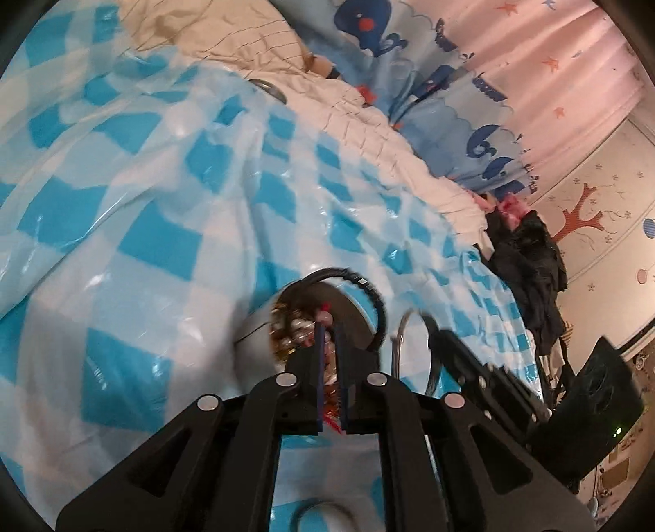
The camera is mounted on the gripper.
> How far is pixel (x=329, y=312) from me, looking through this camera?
7.3 inches
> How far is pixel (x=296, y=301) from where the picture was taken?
6.5 inches
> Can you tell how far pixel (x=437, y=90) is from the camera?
28.2 inches
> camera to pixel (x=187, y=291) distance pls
5.5 inches
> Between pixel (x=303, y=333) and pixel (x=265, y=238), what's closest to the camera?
pixel (x=303, y=333)
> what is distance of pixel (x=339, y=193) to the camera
14.8 inches
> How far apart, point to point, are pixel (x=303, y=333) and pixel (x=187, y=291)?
3.2 inches
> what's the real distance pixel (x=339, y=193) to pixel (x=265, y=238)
7.6 inches
